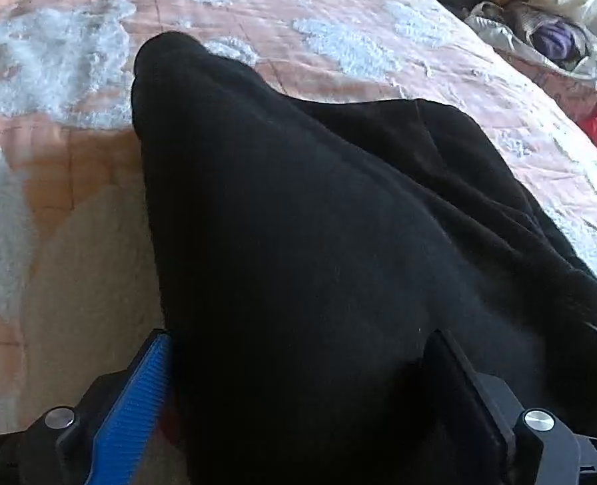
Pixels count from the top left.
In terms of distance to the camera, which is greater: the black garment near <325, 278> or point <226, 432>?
black garment near <325, 278>
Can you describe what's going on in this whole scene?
A piece of black cloth, apparently a garment, is laid loosely over a soft cover with a peach and pale floral-looking pattern. Two gripper fingers, one showing a blue ribbed inner face, come in from the bottom of the view. In the top right corner there is a bundle of other fabric, including something purple.
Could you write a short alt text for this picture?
A gripper's two fingers reach over a black piece of clothing spread on a patterned cover.
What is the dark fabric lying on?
It is lying on a patterned peach and white bedspread or blanket.
